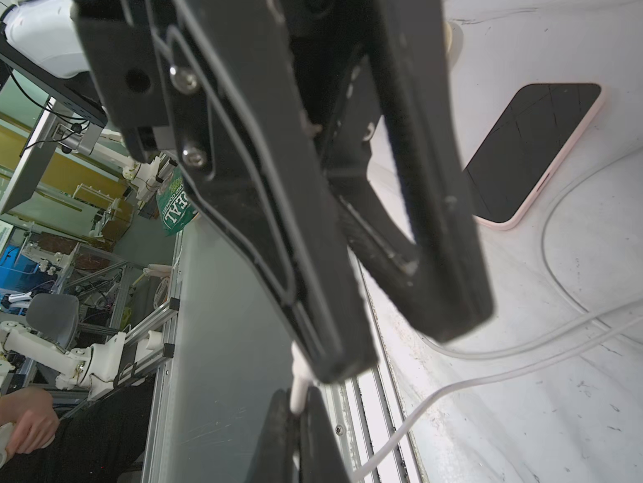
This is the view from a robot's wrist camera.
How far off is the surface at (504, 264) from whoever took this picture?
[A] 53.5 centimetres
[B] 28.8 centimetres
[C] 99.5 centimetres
B
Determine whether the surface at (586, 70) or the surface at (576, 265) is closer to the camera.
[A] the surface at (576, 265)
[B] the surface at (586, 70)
A
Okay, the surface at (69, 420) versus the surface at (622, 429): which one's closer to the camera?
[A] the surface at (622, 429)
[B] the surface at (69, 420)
A
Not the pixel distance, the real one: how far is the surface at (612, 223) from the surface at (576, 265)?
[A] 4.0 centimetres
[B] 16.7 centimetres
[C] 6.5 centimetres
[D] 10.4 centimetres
A
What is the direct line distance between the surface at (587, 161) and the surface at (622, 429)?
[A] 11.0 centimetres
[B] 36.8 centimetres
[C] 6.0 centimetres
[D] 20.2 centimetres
D
